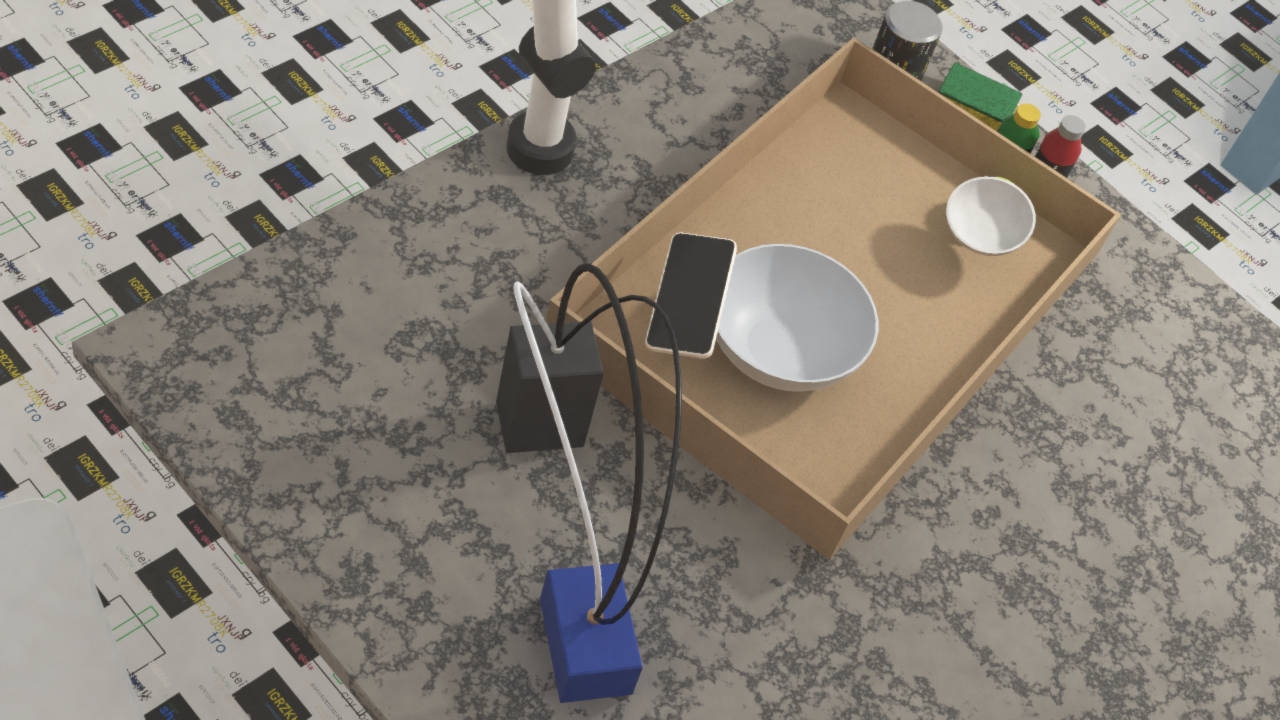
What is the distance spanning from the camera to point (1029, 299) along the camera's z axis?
215.5 cm

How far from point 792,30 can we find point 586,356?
2.428 ft

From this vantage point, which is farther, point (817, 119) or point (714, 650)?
point (817, 119)

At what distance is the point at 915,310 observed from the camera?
83.21 inches

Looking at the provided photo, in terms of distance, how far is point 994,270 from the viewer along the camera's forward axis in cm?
217.3

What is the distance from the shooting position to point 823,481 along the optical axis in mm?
1948

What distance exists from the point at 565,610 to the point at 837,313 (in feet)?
1.737

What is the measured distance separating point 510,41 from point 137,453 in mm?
1152

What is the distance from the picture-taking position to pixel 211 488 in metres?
1.816

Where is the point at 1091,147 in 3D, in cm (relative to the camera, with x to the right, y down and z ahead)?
(90.3, -42.5, 359.8)

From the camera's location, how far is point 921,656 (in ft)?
6.052

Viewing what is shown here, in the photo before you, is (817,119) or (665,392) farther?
(817,119)

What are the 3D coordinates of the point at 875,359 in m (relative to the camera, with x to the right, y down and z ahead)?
(0.270, -0.001, 2.060)

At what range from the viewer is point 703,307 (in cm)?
196.3

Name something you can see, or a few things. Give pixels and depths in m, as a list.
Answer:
- phone (692, 294): 1.973 m
- bowl (990, 216): 2.147 m

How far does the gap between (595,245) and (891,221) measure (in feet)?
1.225

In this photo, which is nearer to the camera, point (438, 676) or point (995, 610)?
point (438, 676)

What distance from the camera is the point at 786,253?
2.053m
